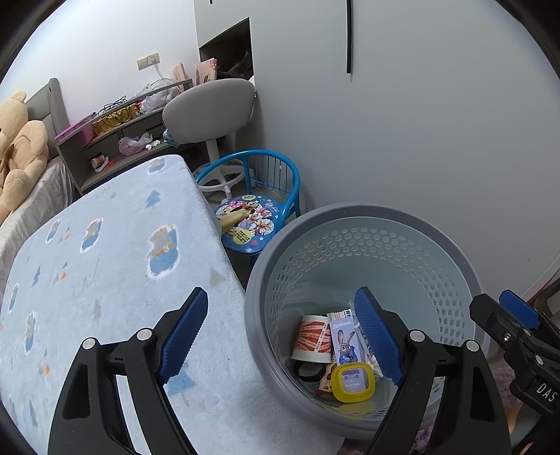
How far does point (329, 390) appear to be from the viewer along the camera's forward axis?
28.2 centimetres

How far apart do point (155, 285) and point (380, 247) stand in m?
0.305

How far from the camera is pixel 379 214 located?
0.864ft

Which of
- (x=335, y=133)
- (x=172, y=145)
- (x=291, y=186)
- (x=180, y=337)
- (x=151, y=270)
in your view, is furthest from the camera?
(x=172, y=145)

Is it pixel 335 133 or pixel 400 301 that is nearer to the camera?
pixel 400 301

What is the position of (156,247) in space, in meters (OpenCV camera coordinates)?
(-0.170, 0.012, 0.259)

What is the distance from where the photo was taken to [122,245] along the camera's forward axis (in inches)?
10.46

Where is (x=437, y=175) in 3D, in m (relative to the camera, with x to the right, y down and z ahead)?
(0.271, -0.110, 0.291)

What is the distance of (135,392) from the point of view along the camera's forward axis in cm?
4.1

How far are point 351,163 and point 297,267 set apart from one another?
332 millimetres

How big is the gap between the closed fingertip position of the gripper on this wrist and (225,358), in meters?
0.094

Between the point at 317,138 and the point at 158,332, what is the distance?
58.7 cm

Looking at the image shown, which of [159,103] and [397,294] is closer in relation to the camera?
[397,294]

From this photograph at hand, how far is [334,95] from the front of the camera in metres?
0.410

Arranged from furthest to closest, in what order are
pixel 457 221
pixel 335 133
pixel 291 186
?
pixel 291 186, pixel 335 133, pixel 457 221

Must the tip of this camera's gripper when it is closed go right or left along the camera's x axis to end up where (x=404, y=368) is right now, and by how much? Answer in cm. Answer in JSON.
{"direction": "right", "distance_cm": 4.3}

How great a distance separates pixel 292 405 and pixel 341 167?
0.516m

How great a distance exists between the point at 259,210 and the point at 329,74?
0.472 meters

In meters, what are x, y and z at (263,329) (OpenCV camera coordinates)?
(-0.014, 0.072, 0.160)

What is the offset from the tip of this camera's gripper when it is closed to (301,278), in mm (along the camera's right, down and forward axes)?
(27, 20, 161)

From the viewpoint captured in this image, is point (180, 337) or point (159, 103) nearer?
point (180, 337)

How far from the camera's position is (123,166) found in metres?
0.853

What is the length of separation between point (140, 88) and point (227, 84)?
1103mm

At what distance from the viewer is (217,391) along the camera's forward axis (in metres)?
0.145

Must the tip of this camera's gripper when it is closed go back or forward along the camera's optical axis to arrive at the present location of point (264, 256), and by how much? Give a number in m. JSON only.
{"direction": "forward", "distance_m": 0.083}

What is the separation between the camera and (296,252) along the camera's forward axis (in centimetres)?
25.6

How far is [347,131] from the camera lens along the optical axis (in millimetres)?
437
